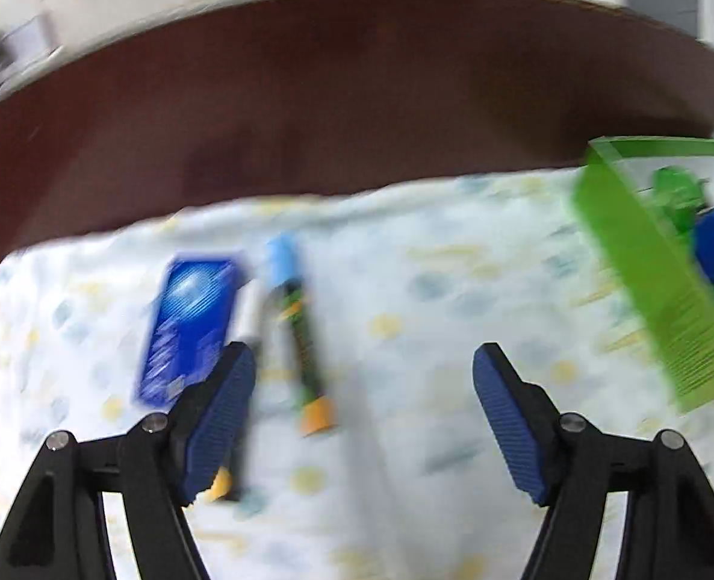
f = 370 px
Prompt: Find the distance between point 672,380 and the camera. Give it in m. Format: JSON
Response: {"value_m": 0.195}

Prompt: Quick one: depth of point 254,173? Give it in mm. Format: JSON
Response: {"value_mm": 227}

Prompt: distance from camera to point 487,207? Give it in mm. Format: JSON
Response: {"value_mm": 287}

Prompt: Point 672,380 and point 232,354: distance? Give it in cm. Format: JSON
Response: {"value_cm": 29.2}

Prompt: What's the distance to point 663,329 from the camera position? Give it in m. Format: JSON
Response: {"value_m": 0.204}

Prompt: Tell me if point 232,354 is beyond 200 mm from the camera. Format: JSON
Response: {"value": false}

